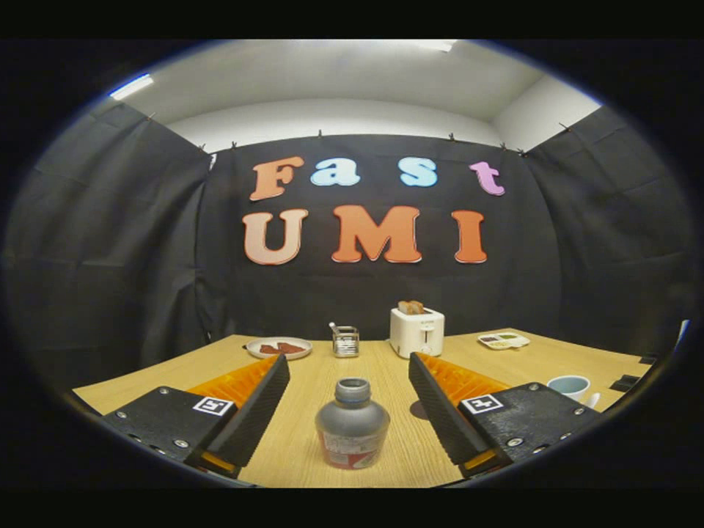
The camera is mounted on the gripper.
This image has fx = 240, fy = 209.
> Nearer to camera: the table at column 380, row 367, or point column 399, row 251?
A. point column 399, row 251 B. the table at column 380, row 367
B.
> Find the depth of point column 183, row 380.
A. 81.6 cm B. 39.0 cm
B.
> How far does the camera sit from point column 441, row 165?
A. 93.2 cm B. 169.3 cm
A.
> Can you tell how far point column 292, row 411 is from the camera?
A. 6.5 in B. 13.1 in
B.
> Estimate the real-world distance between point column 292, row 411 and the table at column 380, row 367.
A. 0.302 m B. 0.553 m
A.
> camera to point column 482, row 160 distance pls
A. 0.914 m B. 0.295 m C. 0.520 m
A.
